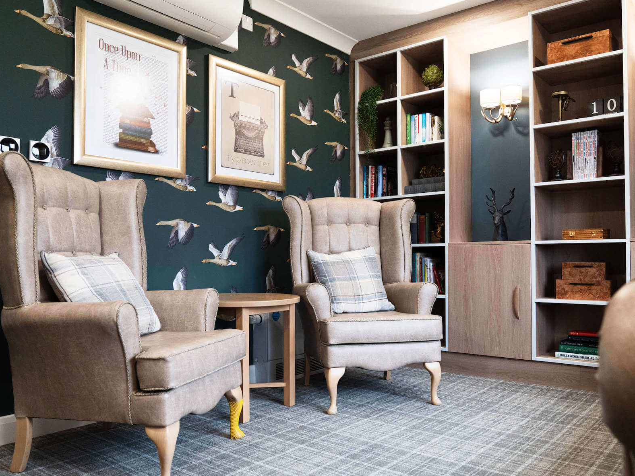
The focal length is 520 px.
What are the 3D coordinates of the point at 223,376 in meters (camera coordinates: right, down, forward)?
(-0.38, 0.56, 2.10)

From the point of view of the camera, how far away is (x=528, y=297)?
3.28 metres

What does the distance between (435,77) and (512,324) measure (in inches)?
74.8

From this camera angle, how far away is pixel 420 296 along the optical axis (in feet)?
9.83

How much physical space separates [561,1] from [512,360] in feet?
7.65

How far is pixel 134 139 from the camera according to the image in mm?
2851

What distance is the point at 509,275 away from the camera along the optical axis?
3.35m

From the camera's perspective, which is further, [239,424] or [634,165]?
[634,165]

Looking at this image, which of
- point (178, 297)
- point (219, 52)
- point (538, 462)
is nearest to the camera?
point (538, 462)

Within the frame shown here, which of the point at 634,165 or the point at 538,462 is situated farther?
the point at 634,165

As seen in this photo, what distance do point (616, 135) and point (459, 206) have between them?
1104 mm

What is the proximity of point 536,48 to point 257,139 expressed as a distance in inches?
76.6

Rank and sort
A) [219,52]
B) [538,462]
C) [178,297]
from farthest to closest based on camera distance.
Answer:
[219,52]
[178,297]
[538,462]

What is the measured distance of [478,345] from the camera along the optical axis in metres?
3.48

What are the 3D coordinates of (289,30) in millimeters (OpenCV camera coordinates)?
(-200, -1506, 3820)

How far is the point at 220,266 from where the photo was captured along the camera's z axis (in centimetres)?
329

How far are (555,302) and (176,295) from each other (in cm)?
231

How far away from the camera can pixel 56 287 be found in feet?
6.59

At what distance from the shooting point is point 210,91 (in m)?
3.25

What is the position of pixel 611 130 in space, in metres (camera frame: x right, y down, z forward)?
(1.93, -0.71, 3.38)

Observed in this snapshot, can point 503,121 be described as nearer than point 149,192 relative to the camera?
No

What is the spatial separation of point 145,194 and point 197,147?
2.25ft

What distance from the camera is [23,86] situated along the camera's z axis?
2451 mm
